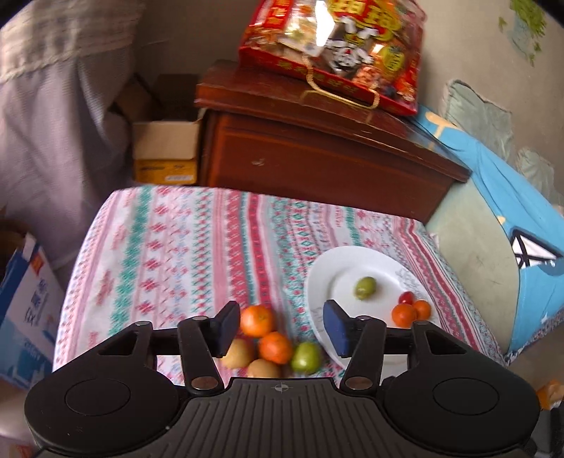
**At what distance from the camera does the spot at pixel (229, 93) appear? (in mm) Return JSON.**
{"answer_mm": 264}

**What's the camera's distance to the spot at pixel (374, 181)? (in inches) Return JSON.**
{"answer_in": 16.0}

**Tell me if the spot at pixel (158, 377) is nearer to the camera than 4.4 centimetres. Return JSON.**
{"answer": false}

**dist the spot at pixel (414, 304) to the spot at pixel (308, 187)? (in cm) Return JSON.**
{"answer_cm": 22.9}

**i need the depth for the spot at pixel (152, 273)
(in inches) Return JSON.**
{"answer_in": 10.2}

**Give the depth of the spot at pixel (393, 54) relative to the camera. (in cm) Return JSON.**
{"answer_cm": 40.6}

